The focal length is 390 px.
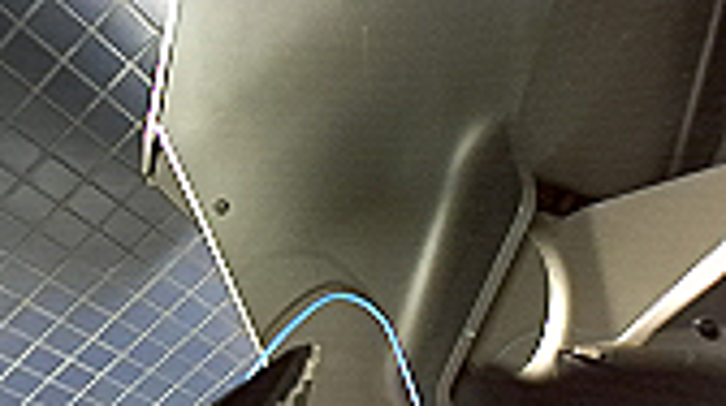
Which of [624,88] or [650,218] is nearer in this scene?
[650,218]

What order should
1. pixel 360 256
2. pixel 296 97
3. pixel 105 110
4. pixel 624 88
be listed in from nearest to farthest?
pixel 296 97 < pixel 360 256 < pixel 624 88 < pixel 105 110

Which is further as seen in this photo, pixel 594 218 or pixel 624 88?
pixel 624 88

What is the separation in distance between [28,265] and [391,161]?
0.560 m

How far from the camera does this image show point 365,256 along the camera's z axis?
0.267m

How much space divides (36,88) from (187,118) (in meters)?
0.378

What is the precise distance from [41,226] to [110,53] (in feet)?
0.827

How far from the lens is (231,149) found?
23.0 cm

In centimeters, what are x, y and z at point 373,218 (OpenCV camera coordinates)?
(1.1, 0.3, 26.2)

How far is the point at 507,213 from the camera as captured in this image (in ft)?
0.791

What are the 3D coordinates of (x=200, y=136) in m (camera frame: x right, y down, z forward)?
(-0.091, -0.045, 0.224)

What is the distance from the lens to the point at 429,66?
0.247m

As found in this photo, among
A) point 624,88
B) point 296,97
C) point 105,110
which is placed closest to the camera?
point 296,97

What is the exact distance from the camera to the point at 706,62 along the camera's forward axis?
332mm

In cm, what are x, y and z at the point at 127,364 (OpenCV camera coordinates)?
(-37.1, 24.4, 61.9)

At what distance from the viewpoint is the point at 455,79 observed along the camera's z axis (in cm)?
25.3

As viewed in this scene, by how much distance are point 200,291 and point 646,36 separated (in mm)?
617

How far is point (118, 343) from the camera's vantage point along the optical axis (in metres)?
0.603

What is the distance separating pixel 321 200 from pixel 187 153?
0.084 metres

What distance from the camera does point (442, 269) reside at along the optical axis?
0.891 feet

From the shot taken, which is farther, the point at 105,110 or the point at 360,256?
the point at 105,110

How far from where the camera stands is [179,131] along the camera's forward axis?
8.68 inches

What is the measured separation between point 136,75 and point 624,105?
521mm
